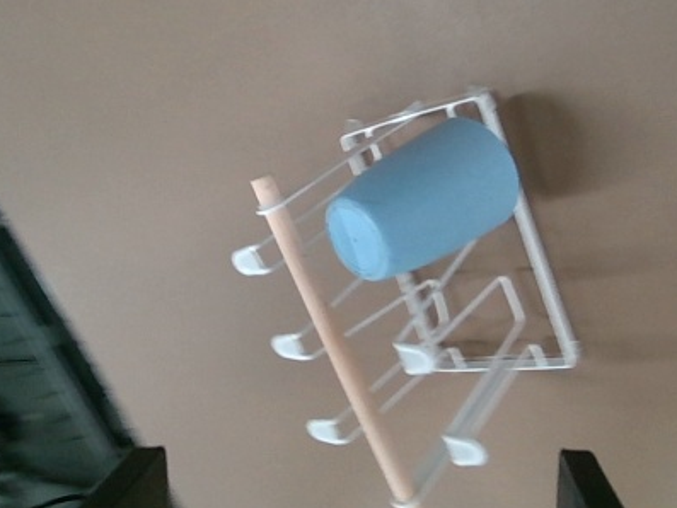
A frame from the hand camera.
- What's the range from the camera to the cup holder at (416, 317)?
- about 58.3 cm
- What's the range from the camera to the spot at pixel (21, 43)?
- about 74.8 cm
- What's the range from the camera to the spot at pixel (357, 408)?
- about 41.5 cm
